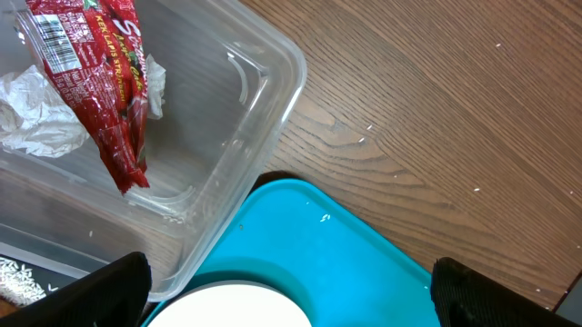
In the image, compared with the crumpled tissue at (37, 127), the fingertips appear lower.
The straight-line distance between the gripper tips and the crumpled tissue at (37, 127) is 215 millimeters.
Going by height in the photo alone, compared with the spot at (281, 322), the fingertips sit higher.
